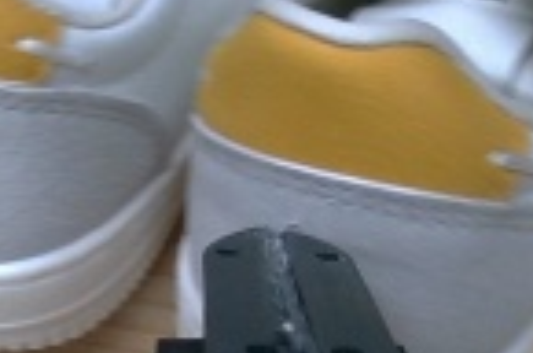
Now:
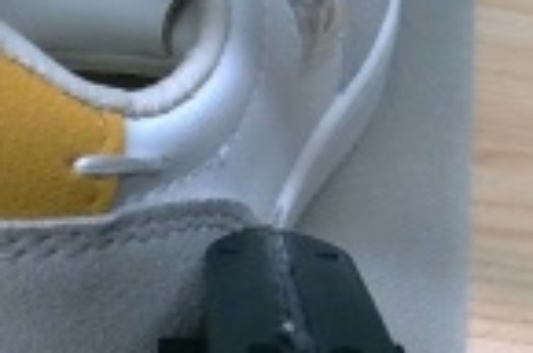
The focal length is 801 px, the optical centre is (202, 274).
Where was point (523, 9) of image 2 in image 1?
out of view
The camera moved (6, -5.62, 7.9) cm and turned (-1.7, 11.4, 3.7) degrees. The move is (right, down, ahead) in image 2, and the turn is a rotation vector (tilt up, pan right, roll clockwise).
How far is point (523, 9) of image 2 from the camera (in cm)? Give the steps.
Same point in image 1: out of view, so can't triangulate
Depth by eye: about 19.6 cm
